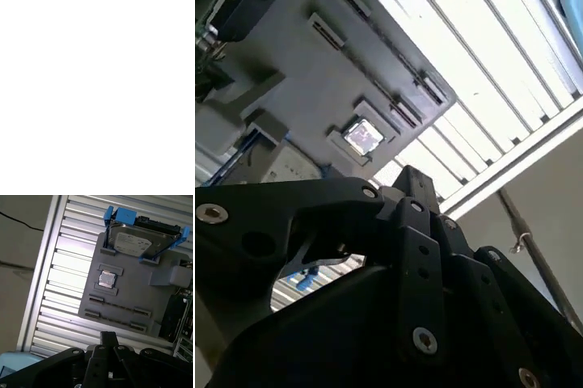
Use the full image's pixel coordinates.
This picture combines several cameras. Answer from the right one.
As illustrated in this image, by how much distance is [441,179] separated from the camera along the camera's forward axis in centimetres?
40.5

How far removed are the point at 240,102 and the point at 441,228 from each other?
201mm

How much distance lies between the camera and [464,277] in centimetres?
8.9

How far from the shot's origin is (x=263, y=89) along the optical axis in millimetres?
283

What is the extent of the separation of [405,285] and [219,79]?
13.09 inches

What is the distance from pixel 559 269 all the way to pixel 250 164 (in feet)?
5.304

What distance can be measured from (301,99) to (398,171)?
5.49 inches

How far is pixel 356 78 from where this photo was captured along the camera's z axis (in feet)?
1.086

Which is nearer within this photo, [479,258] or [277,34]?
[479,258]

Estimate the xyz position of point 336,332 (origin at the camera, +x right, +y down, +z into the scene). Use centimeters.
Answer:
(-1.1, 2.8, 6.5)

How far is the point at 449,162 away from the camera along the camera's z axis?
394 mm

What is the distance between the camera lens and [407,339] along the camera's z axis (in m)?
0.061

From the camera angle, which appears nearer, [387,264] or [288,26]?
[387,264]

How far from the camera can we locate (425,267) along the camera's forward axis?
84mm

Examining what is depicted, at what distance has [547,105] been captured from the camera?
352mm

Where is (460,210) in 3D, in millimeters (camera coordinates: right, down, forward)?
(97, 22, 427)

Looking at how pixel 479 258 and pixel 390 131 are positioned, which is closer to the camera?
pixel 479 258

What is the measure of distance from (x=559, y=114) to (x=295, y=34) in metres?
0.296

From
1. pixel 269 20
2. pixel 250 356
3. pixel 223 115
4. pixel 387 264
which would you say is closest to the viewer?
pixel 250 356

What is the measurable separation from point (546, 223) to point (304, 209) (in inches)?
58.58

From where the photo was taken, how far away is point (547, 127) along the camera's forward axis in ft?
1.199

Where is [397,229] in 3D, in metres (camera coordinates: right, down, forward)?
(0.003, 0.011, 0.100)

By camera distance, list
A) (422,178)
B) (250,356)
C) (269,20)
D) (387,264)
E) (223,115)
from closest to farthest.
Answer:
(250,356) → (387,264) → (422,178) → (223,115) → (269,20)
